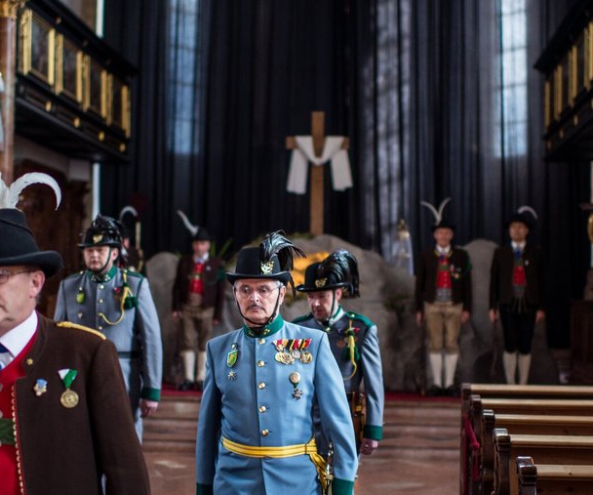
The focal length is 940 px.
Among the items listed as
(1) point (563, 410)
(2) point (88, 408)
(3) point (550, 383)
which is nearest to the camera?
(2) point (88, 408)

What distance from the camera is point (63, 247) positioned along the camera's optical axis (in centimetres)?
1301

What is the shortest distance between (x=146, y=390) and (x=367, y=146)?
10541 millimetres

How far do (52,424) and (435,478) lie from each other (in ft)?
17.9

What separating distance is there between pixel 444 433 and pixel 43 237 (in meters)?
6.48

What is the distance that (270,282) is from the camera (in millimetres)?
3224

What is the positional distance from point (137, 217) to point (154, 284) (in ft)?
4.31

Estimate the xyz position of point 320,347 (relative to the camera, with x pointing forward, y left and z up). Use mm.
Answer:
(3284, -83, -347)

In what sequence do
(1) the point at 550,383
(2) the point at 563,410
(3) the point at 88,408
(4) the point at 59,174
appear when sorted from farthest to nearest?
(4) the point at 59,174
(1) the point at 550,383
(2) the point at 563,410
(3) the point at 88,408

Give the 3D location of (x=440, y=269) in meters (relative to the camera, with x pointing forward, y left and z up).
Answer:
(9.83, -1.49, -0.23)

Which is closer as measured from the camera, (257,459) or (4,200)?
(4,200)

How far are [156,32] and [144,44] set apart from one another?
281 millimetres

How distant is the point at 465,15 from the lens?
15.0m

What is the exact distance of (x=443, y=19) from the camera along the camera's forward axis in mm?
15141

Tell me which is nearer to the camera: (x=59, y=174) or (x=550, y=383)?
(x=550, y=383)

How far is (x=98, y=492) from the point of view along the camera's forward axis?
6.99ft

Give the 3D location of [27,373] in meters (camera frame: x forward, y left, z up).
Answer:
(2.10, 0.61, -0.28)

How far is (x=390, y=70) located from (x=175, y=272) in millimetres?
5524

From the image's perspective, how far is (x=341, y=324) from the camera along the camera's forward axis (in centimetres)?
448

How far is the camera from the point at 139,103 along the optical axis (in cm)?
1491

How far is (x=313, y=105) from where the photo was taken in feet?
50.5

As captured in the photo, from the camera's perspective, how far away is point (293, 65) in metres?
15.5
